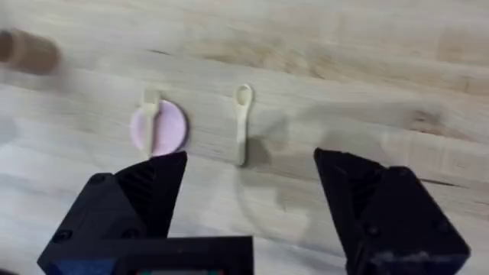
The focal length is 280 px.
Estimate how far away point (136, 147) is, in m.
0.406
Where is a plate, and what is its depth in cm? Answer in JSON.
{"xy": [159, 127], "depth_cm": 39.5}
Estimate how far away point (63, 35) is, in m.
0.426
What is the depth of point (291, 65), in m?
0.373
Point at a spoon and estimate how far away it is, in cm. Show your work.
Location: (242, 121)
Edge pixels: (245, 84), (245, 165)
Apparent span = 165 − 84 = 81 px
True span ≈ 11.1 cm
Distance = focal length × true span / apparent span = 280 × 11.1 / 81 = 38.4 cm
